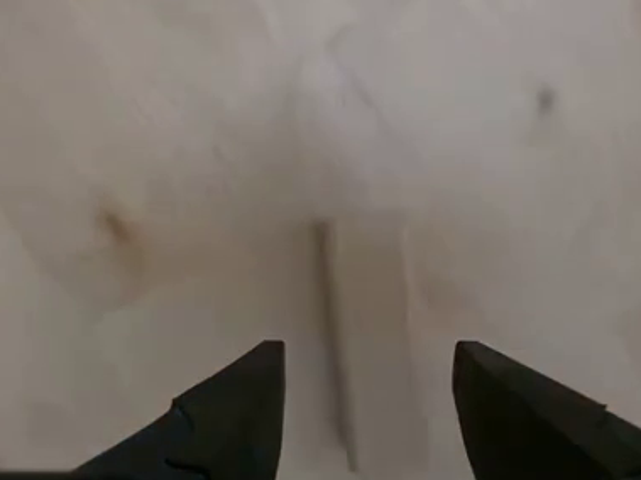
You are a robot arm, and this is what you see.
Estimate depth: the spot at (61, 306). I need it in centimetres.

Maybe 16.1 cm.

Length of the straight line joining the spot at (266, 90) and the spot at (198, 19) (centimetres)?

About 2.7 cm.

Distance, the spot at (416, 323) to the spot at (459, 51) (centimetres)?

They're about 8.1 cm apart.

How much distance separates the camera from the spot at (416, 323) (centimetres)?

It's roughly 16.7 cm from the lens.

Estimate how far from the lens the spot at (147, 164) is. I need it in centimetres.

Its depth is about 15.8 cm.

